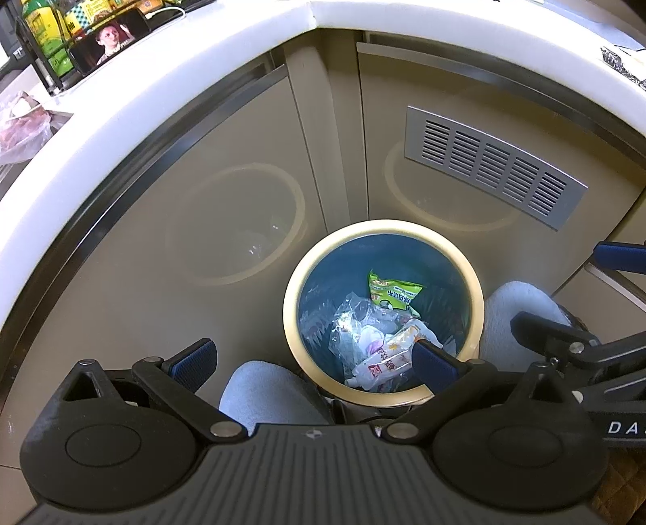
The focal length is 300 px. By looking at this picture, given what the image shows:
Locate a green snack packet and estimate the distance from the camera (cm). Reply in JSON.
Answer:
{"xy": [393, 292], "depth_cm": 56.2}

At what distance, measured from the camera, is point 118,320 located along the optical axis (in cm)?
24.2

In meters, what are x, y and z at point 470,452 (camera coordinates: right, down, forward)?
(0.031, 0.037, 0.047)

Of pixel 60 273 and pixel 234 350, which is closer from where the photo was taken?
pixel 60 273

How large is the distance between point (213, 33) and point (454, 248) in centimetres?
41.6

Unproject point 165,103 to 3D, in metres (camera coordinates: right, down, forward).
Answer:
(-0.117, -0.129, 0.184)

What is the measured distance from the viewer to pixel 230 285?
0.363m

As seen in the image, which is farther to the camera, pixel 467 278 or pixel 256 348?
pixel 256 348

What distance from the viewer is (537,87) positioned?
0.180 meters

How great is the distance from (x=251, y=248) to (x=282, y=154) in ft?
0.393

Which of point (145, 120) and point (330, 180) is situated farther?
point (330, 180)

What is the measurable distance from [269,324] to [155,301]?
0.748ft

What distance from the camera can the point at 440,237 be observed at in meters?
0.430

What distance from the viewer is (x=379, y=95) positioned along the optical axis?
315 mm

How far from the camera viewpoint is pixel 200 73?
7.58 inches

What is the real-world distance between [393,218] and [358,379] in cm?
29.7

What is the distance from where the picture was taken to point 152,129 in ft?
0.611

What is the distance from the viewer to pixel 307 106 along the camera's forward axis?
0.330 meters
